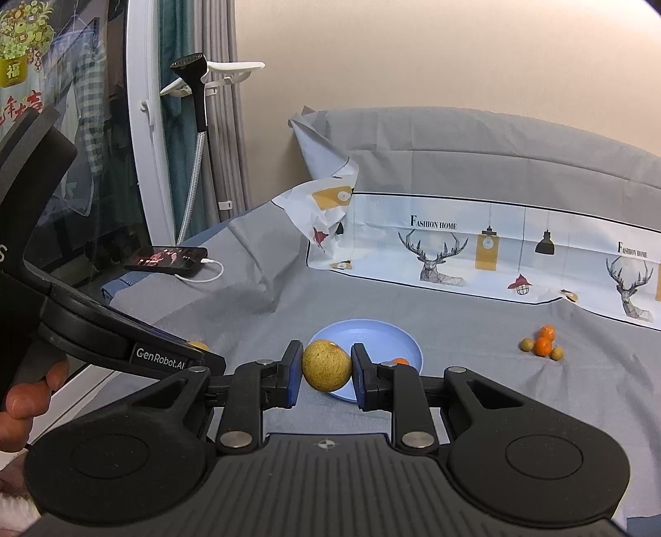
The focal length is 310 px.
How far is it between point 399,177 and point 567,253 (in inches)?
19.74

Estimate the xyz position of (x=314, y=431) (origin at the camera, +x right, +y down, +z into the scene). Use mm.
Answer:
(-19, 213, 389)

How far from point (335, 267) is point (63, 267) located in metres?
1.580

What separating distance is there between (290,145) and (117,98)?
93.1 cm

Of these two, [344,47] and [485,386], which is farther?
[344,47]

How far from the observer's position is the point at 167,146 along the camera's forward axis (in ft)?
3.197

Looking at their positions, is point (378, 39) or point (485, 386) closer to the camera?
point (485, 386)

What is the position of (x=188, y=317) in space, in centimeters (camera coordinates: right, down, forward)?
(-21.5, 6.3, 44.1)

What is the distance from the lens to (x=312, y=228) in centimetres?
78.1

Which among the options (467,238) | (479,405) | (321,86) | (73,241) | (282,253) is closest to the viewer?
(479,405)

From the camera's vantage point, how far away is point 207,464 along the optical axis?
0.049m

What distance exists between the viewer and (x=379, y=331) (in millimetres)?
560

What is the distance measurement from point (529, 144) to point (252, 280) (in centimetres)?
73.4

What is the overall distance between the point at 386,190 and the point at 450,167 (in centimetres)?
18.4

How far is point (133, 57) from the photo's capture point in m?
0.775

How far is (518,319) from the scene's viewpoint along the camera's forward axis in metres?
0.568

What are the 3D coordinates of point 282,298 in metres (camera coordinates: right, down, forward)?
(-0.098, 0.047, 0.670)

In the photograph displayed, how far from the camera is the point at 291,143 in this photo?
1.070 meters

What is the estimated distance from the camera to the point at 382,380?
9.8 centimetres

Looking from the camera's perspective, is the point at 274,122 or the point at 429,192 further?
the point at 274,122

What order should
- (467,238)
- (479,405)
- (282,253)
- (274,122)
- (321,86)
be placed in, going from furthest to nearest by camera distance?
1. (274,122)
2. (321,86)
3. (467,238)
4. (282,253)
5. (479,405)

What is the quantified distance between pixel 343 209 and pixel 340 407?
1.844ft

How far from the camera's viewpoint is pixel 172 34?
0.740m
